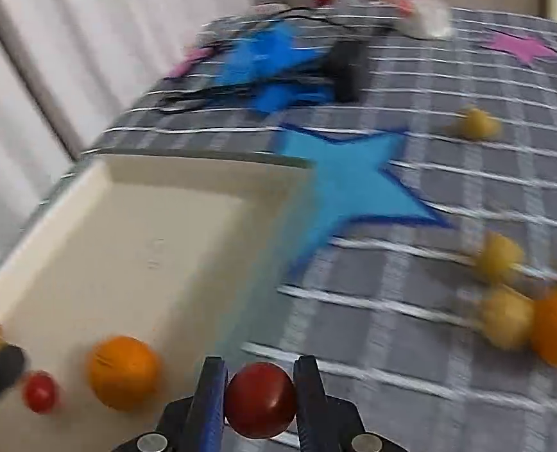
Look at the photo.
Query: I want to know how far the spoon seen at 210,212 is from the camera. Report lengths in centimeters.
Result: I can't answer that: there isn't a spoon in the photo.
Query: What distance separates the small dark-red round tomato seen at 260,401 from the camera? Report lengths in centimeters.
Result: 9.9 cm
